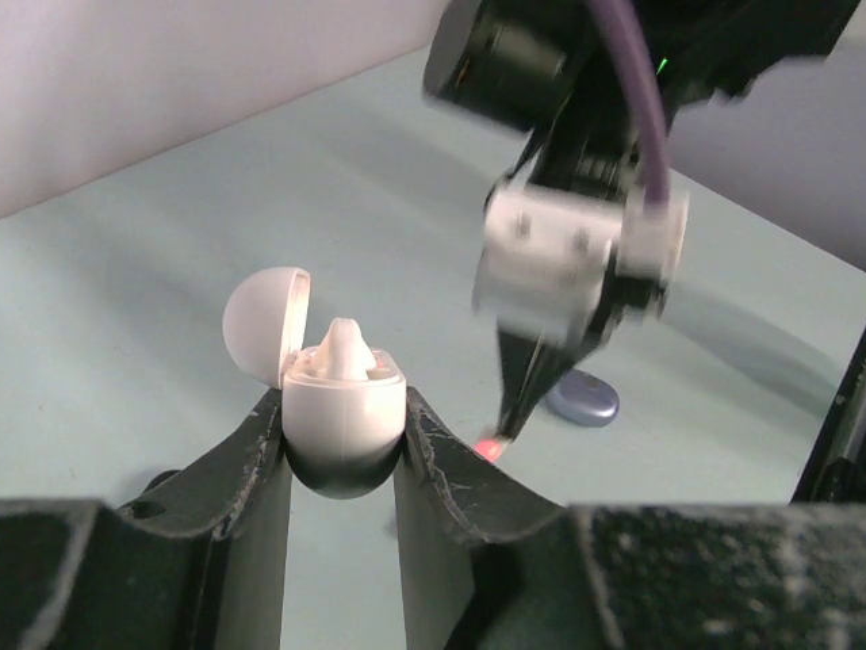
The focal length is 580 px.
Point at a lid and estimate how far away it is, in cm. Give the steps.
Pixel: (264, 314)
Edge pixels: (224, 320), (305, 330)
Size in pixels = √((305 - 224)² + (330 - 320)²) = 82 px
Physical size ≈ 1.7 cm
Depth = focal length × physical size / size in pixels = 580 × 1.7 / 82 = 12.0 cm
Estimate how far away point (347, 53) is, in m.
0.820
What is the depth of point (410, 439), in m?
0.109
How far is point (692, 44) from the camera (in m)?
0.220
